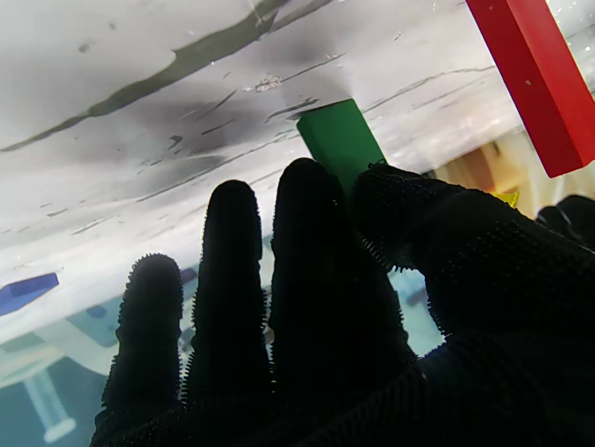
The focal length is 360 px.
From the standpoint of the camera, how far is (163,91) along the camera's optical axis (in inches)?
2.59

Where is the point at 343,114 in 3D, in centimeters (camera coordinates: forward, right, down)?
(10.3, 1.4, -3.1)

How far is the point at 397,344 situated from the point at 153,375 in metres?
0.074

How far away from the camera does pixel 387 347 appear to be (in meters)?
0.102

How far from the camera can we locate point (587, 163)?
6.3 centimetres

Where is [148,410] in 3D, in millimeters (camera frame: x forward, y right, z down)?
(103, -42, 53)

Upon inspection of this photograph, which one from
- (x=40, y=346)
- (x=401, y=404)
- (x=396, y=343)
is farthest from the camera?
(x=40, y=346)

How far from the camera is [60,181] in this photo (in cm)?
8.3

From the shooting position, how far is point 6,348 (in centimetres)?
51.3

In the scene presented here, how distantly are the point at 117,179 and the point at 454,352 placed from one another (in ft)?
0.287

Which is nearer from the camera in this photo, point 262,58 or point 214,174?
point 262,58

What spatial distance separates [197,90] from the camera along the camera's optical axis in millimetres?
71

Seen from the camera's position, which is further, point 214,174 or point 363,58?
point 214,174

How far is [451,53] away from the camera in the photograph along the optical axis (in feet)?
0.364

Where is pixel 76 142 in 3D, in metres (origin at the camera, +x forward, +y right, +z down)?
(0.070, -0.042, -0.015)

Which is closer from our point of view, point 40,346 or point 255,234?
point 255,234

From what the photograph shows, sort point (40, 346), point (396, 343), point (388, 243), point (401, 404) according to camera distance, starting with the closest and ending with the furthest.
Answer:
point (401, 404) < point (388, 243) < point (396, 343) < point (40, 346)

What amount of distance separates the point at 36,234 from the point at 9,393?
0.544 meters

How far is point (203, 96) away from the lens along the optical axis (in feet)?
0.240

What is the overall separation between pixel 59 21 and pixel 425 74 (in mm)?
109

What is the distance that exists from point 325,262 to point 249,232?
2.8cm

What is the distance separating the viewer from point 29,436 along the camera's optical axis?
487 millimetres

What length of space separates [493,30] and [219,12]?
0.176 ft
